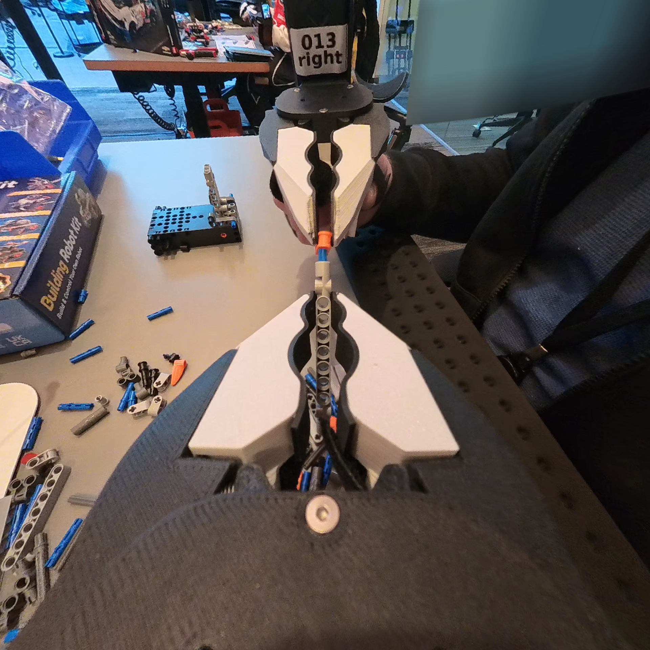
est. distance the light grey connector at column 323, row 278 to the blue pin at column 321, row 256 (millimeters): 16
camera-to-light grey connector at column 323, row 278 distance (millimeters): 131
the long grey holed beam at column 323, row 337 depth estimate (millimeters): 131
